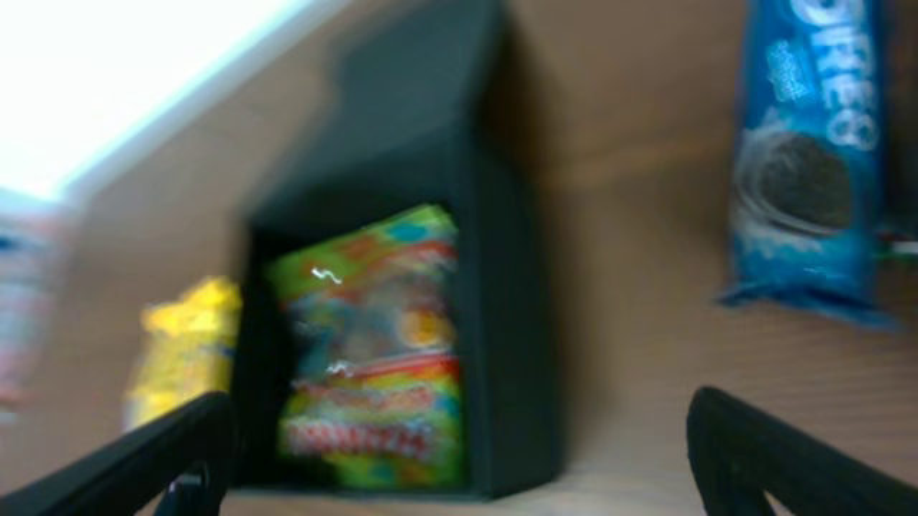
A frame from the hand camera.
If a tape measure were stretched from the biscuit pack to the gummy-worm packet at pixel (375, 344), which way would it unroll in the image, left or right?
=> left
To tow the biscuit pack further from the centre of the photo, which side of it should the rope be tied to, right or left?
=> right
Relative to the gummy-worm packet at pixel (375, 344), does the biscuit pack belong to the background or the foreground of the shot?
=> the foreground
Suppose the gummy-worm packet at pixel (375, 344) and the biscuit pack traded spots. Would the gummy-worm packet at pixel (375, 344) then be farther from the camera than the biscuit pack?
=> no
